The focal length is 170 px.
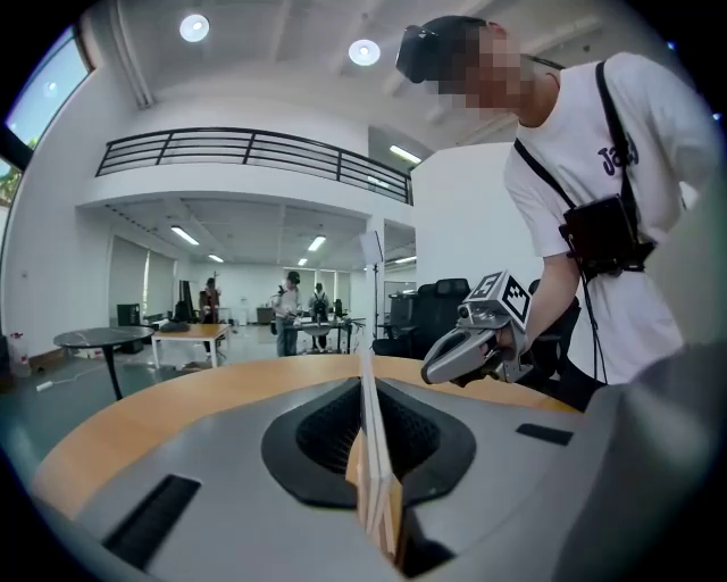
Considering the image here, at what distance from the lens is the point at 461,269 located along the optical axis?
84.64 inches

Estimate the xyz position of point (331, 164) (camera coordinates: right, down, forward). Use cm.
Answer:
(-48.5, -219.1, 232.7)

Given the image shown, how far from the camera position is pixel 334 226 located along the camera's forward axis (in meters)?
3.431

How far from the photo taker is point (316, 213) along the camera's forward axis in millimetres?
2808

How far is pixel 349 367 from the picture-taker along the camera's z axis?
57.4 cm

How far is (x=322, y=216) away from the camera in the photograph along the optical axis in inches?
116.83

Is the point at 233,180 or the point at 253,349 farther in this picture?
the point at 253,349

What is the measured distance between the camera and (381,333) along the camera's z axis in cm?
251.1

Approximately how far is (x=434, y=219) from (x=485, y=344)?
9.465 ft

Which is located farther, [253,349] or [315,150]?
[253,349]

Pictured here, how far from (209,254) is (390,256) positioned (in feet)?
18.797

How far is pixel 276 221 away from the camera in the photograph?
9.602 feet

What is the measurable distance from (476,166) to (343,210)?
2.026m

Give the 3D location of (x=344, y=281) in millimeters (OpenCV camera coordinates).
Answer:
(-578, -645, 5966)

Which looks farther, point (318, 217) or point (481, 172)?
point (318, 217)

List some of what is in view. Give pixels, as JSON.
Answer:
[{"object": "card", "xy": [374, 455]}]

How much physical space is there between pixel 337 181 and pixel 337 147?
0.822 m

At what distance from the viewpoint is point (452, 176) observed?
6.960 ft
